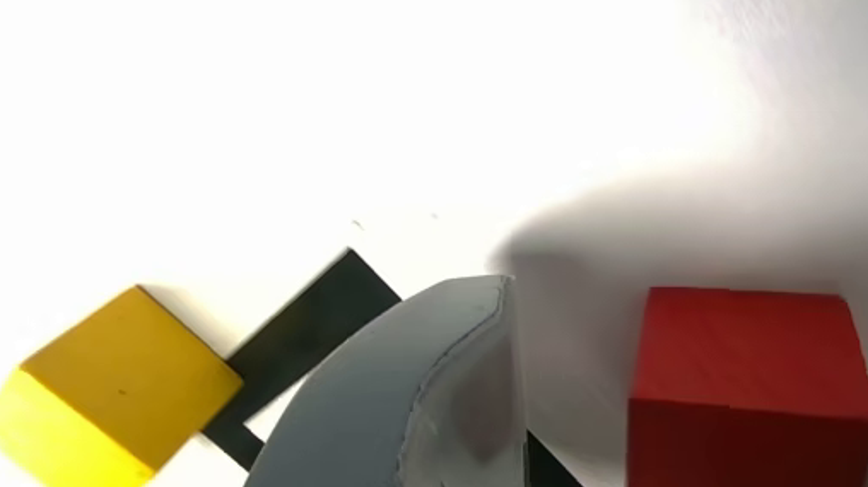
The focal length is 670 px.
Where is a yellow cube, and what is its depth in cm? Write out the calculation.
Pixel: (94, 412)
Edges: (33, 474), (181, 325)
Span in pixels = sqrt((181 - 33)^2 + (474 - 325)^2) = 210 px
Real span ≈ 5.4 cm
Distance = focal length * real span / span in pixels = 670 * 5.4 / 210 = 17.2 cm
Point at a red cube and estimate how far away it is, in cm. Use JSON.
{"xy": [752, 404], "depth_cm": 10.6}
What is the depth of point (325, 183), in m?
0.152
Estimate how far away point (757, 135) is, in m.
0.123
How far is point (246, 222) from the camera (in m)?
0.165
